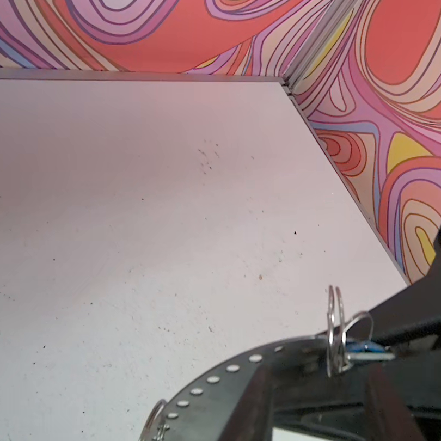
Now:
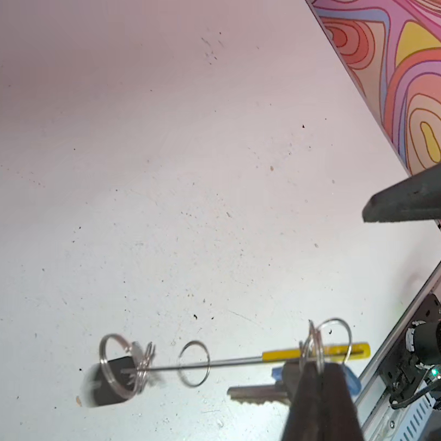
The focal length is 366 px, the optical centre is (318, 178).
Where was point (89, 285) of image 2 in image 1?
[42, 416]
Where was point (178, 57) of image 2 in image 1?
[174, 167]
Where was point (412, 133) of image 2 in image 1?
[407, 238]
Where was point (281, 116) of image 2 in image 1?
[272, 223]
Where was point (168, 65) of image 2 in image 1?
[162, 175]
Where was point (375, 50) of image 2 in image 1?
[367, 158]
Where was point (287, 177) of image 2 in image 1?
[276, 286]
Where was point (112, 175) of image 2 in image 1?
[89, 286]
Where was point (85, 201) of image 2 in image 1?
[55, 316]
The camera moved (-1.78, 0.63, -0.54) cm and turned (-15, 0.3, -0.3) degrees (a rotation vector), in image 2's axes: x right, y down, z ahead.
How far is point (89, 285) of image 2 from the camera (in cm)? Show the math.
Match in image 1: (42, 416)
Lens distortion: small, but non-square pixels can throw off triangulation
Depth by eye: about 39.3 cm
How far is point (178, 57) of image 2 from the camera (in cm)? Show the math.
Match in image 1: (174, 167)
Lens distortion: small, but non-square pixels can throw off triangulation
Depth by eye: about 56.5 cm
